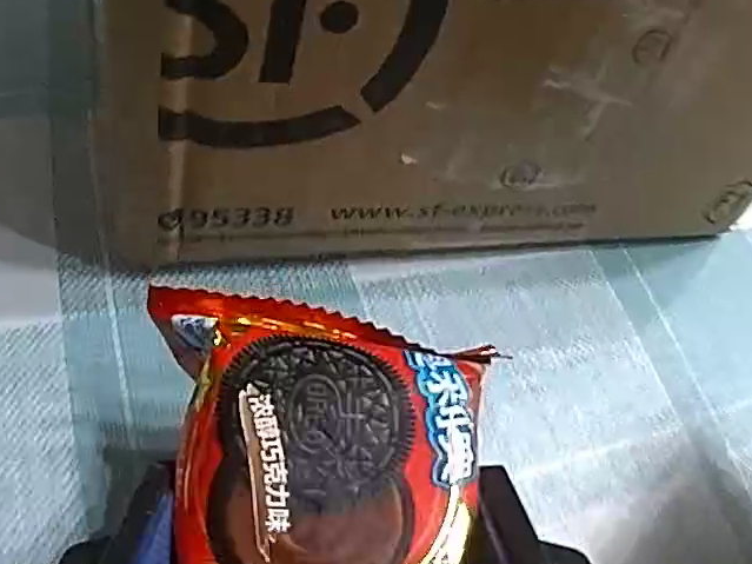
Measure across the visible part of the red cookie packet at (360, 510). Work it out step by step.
True span ≈ 4.9 cm
Edges: (170, 508), (480, 512)
Span in the image = √((480 − 170)² + (512 − 508)²) = 310 px
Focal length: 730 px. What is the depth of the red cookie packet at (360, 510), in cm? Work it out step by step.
Distance from the camera = focal length × true span ÷ span in the image = 730 × 4.9 ÷ 310 = 11.5 cm
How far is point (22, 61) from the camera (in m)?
0.220
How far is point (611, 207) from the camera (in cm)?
19.2
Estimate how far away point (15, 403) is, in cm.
15.4
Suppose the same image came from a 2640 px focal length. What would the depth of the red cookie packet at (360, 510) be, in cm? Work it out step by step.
Distance from the camera = focal length × true span ÷ span in the image = 2640 × 4.9 ÷ 310 = 41.7 cm
